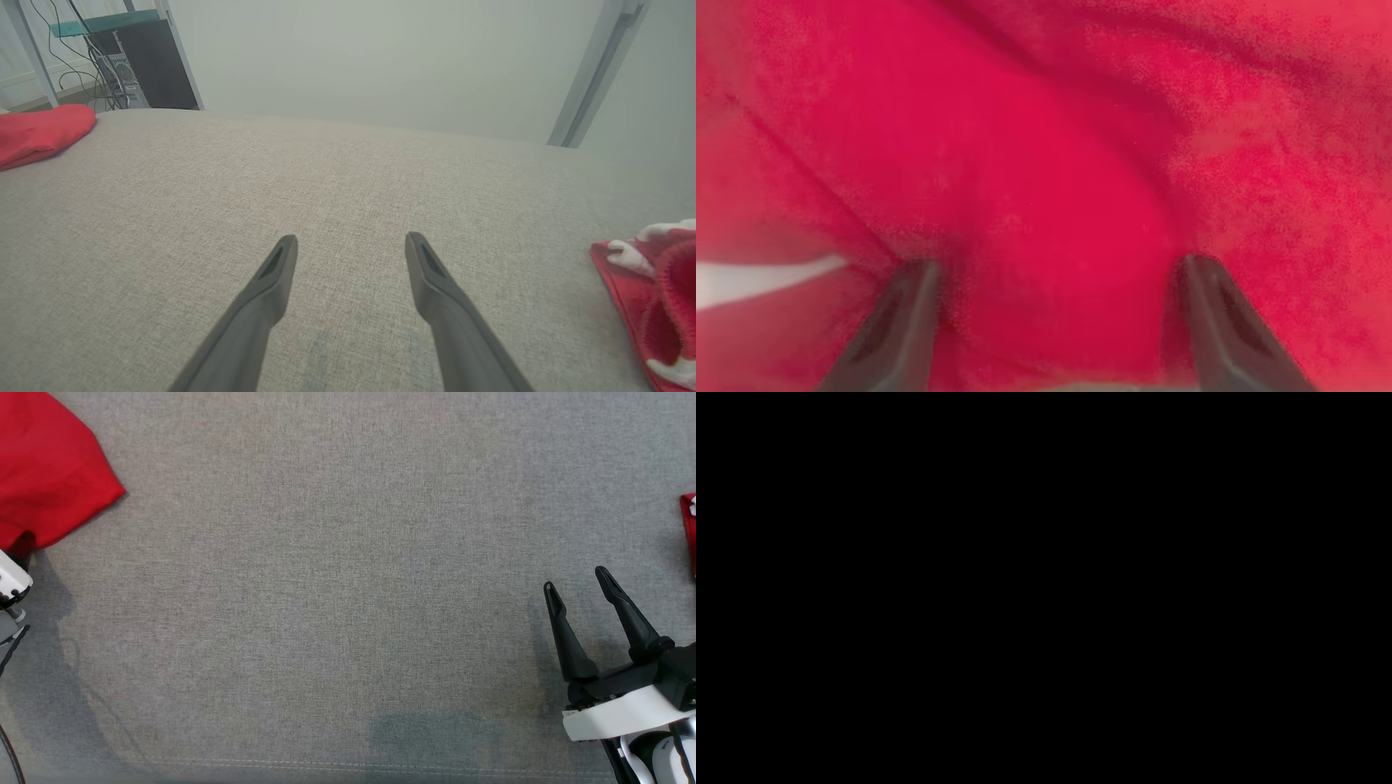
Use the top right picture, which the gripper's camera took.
(1) camera to the surface at (783, 125) distance pls
(in centimetres) Tell me briefly.
Solution: About 10.2 centimetres from the camera.
(2) Let me know the depth of the surface at (1113, 93). (in centimetres) Tell me briefly.
Solution: 10.8 centimetres, roughly.
(3) How far is the garment seen at (1146, 66) from where the picture was taken (centimetres)? Tell me briefly.
Solution: Estimated at 10.5 centimetres.
(4) quick q: the surface at (735, 304) under 5.5 centimetres from the cam?
Solution: No.
